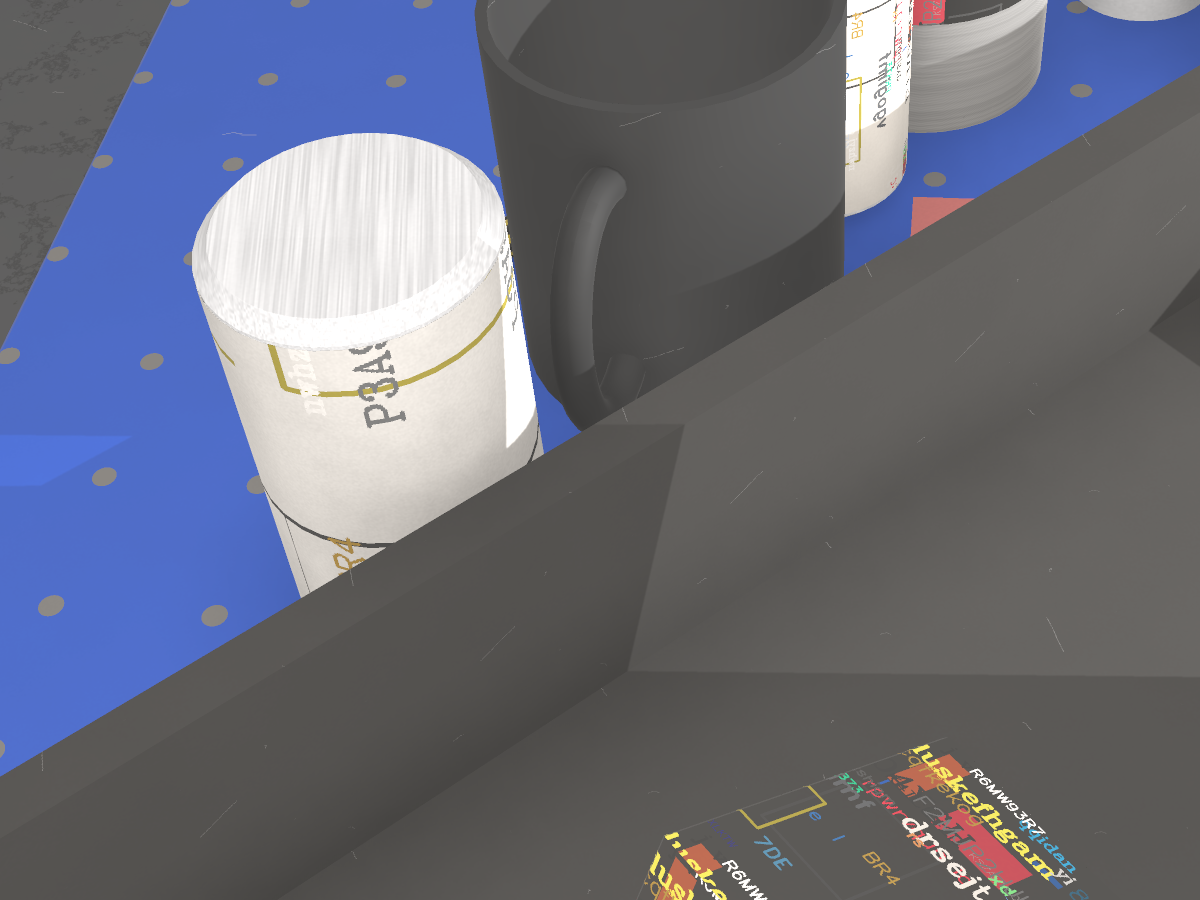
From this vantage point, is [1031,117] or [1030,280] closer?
[1030,280]

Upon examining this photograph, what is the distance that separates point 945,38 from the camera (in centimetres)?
55.7

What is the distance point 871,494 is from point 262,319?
6.80 inches

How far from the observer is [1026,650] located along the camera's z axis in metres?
0.447

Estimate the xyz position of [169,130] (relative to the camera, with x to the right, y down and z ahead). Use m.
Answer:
(-0.141, -0.105, 0.618)

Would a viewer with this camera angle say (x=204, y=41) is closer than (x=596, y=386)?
No

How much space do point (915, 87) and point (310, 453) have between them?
0.258 meters

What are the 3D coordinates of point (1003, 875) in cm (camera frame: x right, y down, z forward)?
(7.1, 7.5, 33.2)

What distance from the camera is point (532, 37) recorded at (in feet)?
1.612

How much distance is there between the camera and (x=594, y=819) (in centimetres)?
42.7

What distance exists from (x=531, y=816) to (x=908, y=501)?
129mm

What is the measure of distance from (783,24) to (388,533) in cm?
17.9

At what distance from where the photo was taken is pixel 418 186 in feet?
1.299

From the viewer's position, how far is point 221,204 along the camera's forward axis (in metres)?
0.398

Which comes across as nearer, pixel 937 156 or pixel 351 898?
pixel 351 898

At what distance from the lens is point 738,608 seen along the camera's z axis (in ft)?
1.519

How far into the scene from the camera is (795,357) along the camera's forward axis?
0.418m
